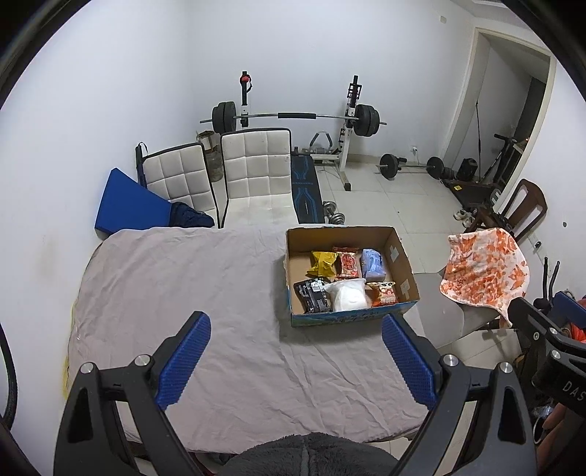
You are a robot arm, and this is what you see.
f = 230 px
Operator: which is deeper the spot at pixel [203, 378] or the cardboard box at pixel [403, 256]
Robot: the cardboard box at pixel [403, 256]
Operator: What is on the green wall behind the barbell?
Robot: The wall is white, not green.
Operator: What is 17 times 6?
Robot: 102
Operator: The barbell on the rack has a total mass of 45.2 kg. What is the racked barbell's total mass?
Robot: The racked barbell's total mass is 45.2 kg.
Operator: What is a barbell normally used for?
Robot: Lifting weights for exercise.
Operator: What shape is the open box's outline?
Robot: The open box is roughly rectangular.
